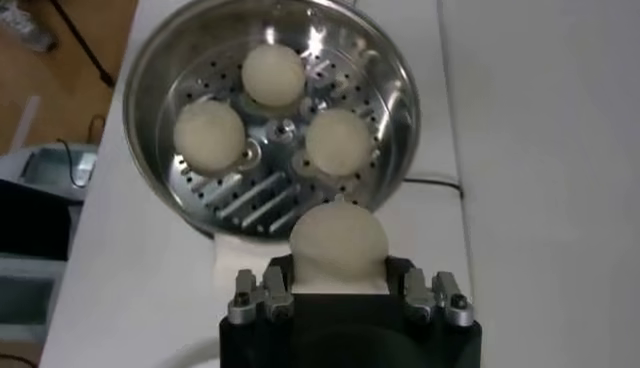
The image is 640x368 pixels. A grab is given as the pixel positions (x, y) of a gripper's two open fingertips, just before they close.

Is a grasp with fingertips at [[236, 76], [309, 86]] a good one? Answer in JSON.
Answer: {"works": true}

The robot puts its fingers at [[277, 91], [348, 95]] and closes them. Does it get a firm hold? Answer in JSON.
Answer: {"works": false, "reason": "finger_hits_object"}

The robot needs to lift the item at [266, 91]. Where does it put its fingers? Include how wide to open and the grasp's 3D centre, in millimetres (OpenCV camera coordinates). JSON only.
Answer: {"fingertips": [[236, 79], [308, 74]], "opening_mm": 88, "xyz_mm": [-62, -133, 403]}

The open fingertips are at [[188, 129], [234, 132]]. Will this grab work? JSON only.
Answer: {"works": false, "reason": "too_narrow"}

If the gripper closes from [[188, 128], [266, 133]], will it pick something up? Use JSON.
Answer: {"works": false, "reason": "finger_hits_object"}

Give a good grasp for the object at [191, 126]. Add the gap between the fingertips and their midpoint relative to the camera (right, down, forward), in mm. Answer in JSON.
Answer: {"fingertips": [[170, 135], [250, 137]], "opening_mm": 88, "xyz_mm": [-127, -55, 368]}

